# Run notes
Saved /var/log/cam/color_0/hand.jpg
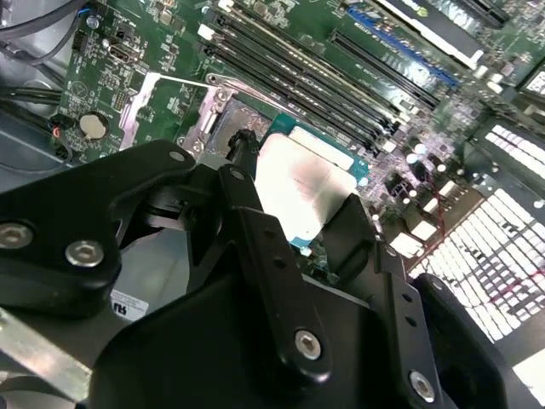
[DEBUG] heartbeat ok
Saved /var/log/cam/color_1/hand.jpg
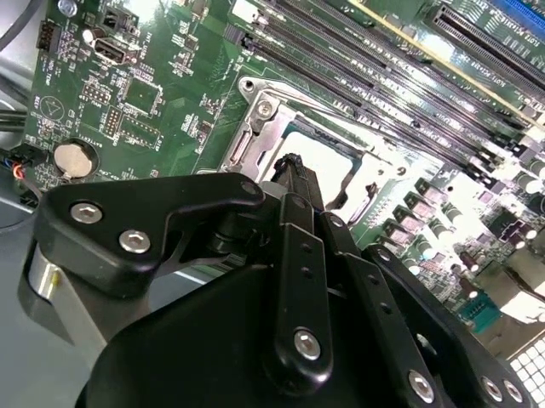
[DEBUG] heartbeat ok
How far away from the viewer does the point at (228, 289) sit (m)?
0.079
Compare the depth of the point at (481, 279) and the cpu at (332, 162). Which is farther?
point at (481, 279)
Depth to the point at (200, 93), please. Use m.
0.170
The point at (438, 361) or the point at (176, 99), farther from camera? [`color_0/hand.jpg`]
point at (176, 99)
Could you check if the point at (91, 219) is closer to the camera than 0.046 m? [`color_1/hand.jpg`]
no
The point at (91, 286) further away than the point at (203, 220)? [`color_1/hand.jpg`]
no
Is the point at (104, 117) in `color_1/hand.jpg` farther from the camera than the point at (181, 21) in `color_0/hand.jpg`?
no
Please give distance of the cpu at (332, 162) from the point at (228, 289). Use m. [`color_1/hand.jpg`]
0.114
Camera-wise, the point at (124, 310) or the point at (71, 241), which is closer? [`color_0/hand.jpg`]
point at (71, 241)
